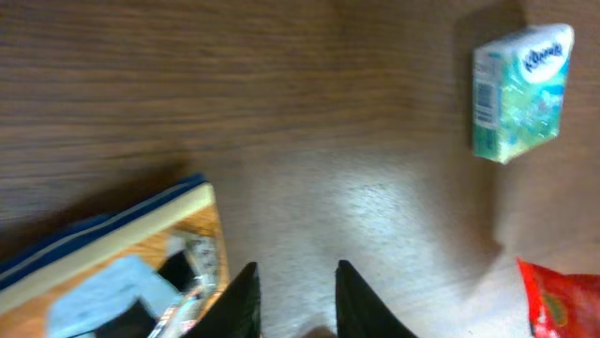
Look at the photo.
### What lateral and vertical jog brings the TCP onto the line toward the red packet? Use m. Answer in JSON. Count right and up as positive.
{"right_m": 0.227, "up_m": -0.139}

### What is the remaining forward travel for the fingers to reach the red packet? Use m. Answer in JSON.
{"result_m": 0.116}

